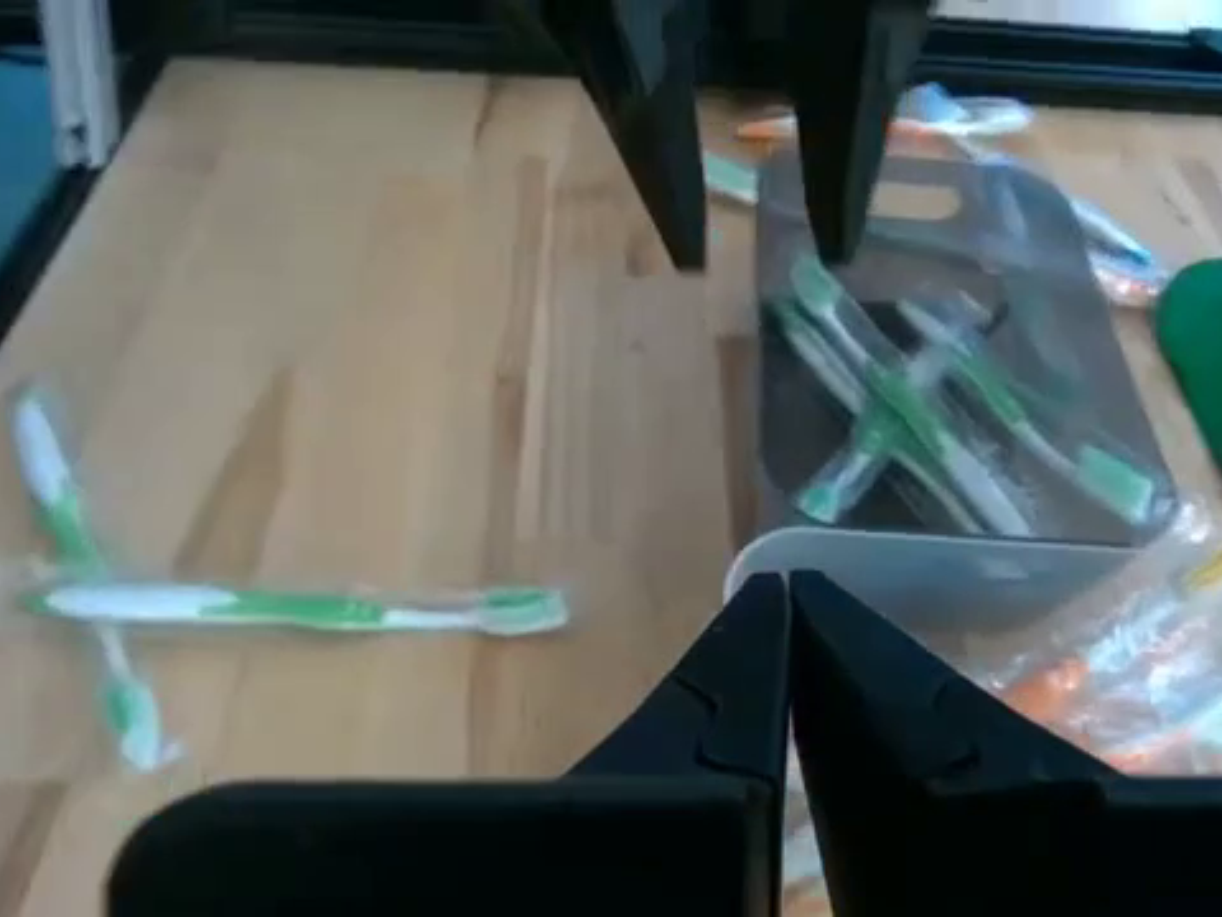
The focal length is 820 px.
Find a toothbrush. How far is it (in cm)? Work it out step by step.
Pixel: (502, 612)
Endpoints: (31, 605), (566, 613)
Span in the image = sqrt((566 - 31)**2 + (613 - 605)**2) = 535 px
Physical span ~ 18.7 cm
Depth = focal length * physical span / span in the image = 820 * 18.7 / 535 = 28.7 cm
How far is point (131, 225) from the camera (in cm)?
40.2
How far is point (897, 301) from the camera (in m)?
0.402
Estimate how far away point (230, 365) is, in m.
0.359
